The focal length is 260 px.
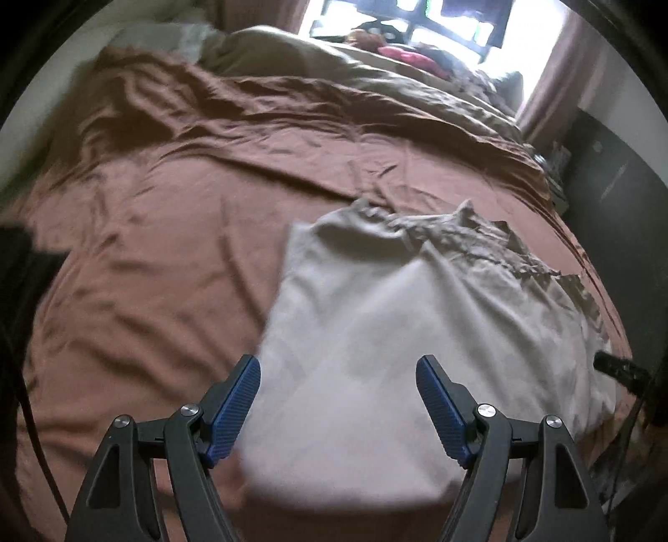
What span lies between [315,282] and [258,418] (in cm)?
13.4

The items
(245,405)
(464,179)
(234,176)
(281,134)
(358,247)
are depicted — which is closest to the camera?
(245,405)

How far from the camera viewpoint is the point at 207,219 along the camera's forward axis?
27.0cm

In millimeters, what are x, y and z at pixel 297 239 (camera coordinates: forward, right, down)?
(266, -40, -54)

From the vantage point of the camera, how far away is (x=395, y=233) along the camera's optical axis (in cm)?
29.9

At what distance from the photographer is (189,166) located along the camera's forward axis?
327 millimetres

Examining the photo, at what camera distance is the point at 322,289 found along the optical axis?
0.239m

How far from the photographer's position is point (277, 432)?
16.0cm

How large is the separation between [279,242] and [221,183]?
0.480ft

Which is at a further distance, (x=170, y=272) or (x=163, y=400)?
(x=170, y=272)

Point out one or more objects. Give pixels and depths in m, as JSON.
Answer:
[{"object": "brown bedspread", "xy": [167, 234], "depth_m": 0.242}, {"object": "large pale beige garment", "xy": [376, 317], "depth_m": 0.230}]

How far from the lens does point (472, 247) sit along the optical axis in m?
0.350

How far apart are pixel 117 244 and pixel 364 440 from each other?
32.2 centimetres

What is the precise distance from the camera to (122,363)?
150 millimetres

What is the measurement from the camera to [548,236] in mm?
521

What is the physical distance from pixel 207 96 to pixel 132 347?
58.2 centimetres

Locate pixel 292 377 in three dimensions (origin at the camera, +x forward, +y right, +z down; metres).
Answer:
(0.187, -0.033, 0.067)
